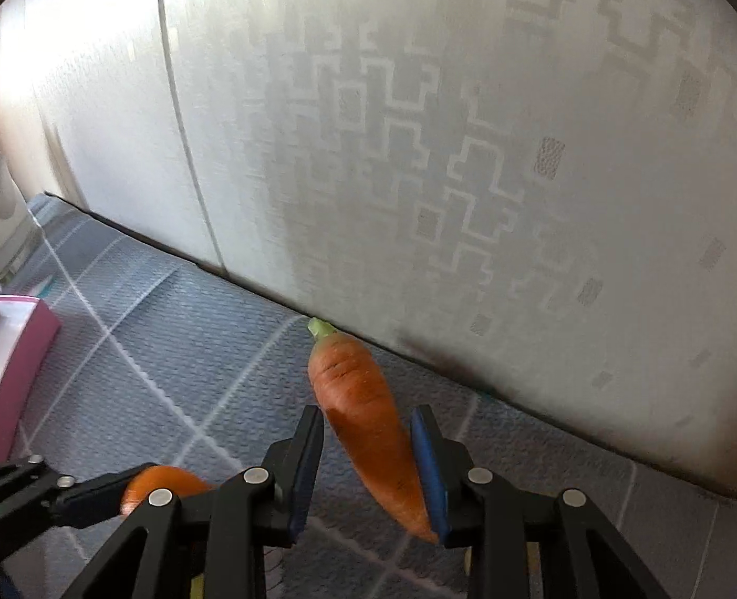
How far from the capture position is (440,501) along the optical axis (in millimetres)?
65

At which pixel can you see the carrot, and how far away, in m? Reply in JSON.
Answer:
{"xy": [367, 424], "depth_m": 0.102}

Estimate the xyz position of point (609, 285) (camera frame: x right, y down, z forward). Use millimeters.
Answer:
(86, -7, 92)

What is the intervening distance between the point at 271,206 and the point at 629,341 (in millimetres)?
173

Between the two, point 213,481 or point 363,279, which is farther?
point 363,279

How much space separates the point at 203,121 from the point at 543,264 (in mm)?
166

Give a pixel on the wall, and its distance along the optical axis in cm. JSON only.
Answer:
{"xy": [424, 172], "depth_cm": 10.4}

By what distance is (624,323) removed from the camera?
3.80 inches

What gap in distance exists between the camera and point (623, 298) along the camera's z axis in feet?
0.299

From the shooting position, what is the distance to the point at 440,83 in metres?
0.079

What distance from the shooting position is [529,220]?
96mm

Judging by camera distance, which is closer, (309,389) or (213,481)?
(213,481)

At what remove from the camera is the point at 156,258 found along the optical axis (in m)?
0.207

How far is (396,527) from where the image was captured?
0.103 metres

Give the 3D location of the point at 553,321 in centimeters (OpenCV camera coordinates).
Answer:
(7.5, 0.8, 11.6)

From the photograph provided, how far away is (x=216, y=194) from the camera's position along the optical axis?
0.164 m

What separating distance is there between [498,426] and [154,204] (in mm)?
270

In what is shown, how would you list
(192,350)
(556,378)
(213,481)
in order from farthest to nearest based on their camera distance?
(192,350) → (556,378) → (213,481)

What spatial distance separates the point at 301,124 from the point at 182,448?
0.149m
